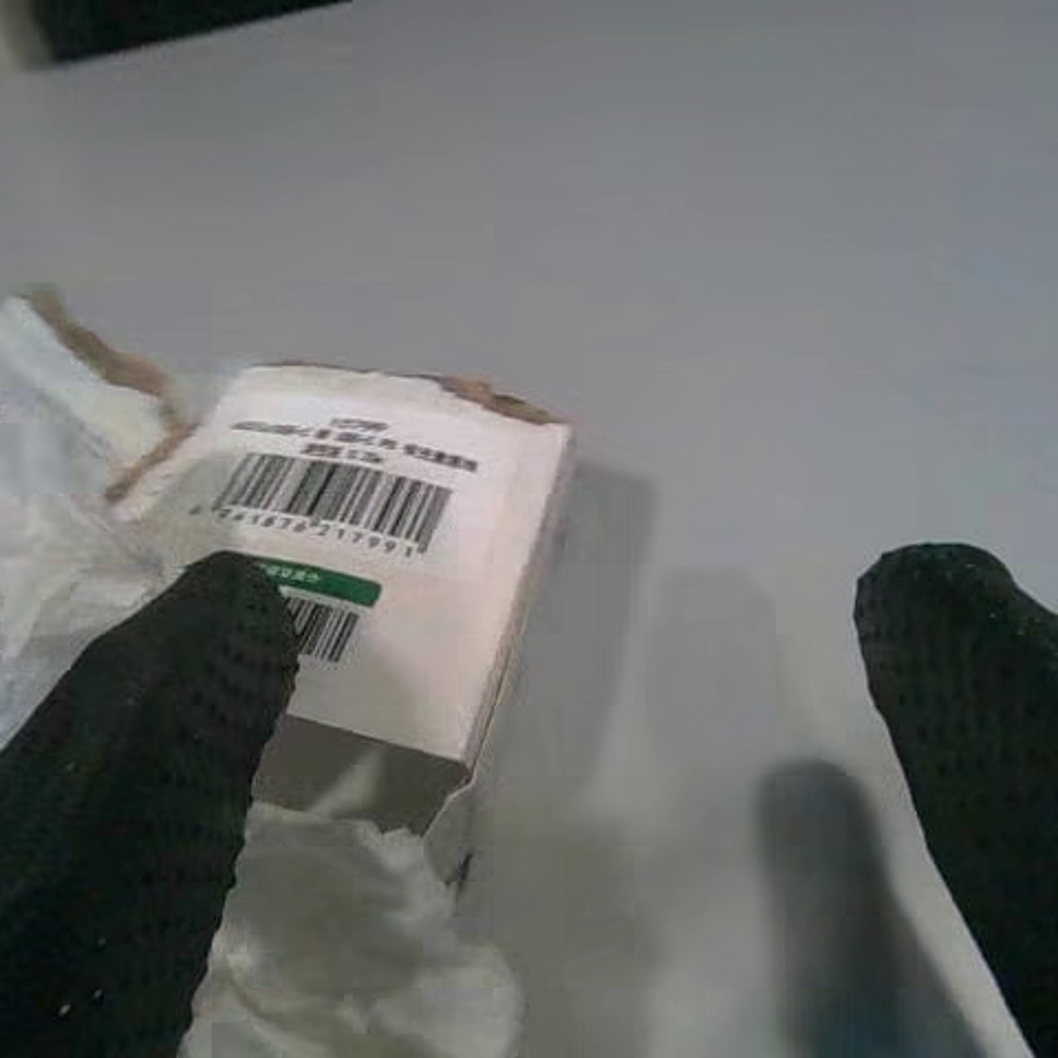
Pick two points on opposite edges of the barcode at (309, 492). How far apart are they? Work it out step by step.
Real span: about 3.4 cm
Endpoints: (229, 476), (439, 518)
Span in the image = sqrt((439 - 229)^2 + (518 - 476)^2) = 214 px
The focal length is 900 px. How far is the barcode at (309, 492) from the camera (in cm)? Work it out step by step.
Distance from the camera = focal length * real span / span in the image = 900 * 3.4 / 214 = 14.3 cm
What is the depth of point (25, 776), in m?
0.064
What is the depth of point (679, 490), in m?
0.161
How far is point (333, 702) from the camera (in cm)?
11.0
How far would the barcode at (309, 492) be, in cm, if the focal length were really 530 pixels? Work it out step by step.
Distance from the camera = focal length * real span / span in the image = 530 * 3.4 / 214 = 8.4 cm
